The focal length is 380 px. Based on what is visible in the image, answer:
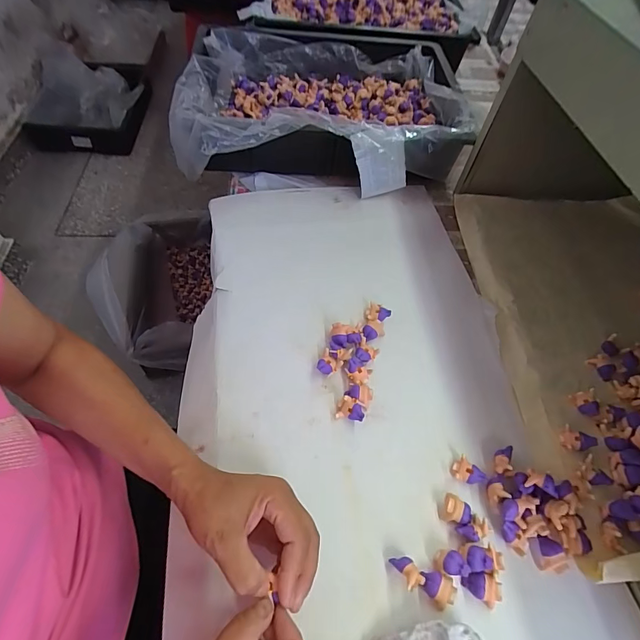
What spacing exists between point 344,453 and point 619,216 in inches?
22.19

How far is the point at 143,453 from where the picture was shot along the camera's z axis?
32.5cm

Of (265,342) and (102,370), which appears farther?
(265,342)

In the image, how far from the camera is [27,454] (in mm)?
224

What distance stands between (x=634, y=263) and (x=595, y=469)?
12.95 inches

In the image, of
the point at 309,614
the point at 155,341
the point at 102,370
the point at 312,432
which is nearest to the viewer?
the point at 309,614

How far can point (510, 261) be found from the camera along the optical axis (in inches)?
21.49

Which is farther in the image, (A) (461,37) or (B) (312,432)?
(A) (461,37)

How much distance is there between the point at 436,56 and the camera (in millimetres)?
722

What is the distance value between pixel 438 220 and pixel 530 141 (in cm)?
17.2

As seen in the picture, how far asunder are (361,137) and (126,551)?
587mm

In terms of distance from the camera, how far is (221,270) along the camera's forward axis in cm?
51.7

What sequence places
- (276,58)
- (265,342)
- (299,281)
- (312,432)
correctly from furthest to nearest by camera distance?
(276,58) > (299,281) > (265,342) > (312,432)

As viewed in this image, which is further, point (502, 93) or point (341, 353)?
point (502, 93)

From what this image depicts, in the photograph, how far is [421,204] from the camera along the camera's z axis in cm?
61.3

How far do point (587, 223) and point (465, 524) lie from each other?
494 millimetres

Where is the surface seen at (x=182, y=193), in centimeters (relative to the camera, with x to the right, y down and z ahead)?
(-63.2, -58.4, 174.0)

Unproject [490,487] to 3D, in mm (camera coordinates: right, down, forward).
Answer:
(167, 164, 371)

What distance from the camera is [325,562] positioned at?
344mm

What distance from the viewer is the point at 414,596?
33.3 centimetres

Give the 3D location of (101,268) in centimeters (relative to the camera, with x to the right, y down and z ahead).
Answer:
(-64.1, -15.1, 111.1)

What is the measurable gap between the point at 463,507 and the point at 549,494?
81 mm

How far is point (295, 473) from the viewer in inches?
15.06
